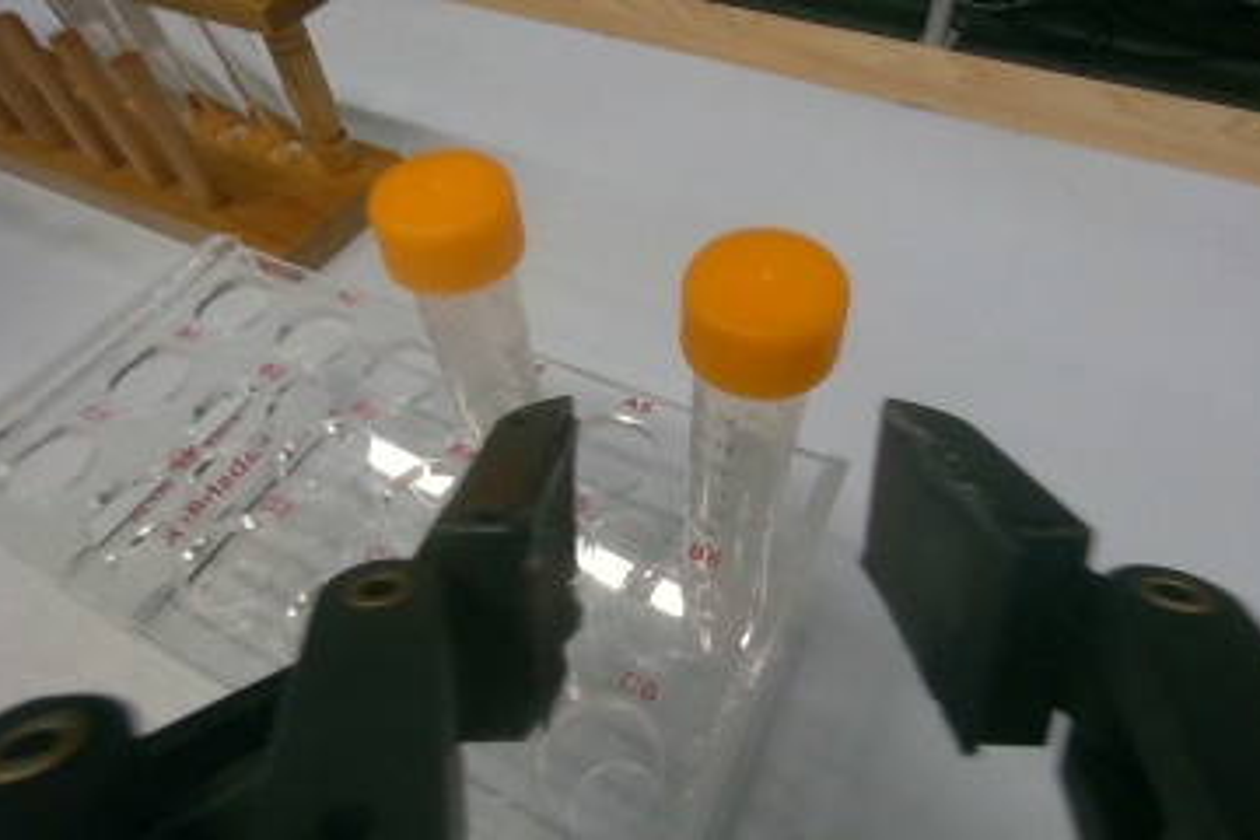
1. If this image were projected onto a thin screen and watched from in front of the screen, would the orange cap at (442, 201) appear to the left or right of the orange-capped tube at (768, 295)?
left
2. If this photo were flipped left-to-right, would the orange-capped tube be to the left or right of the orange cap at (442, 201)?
left
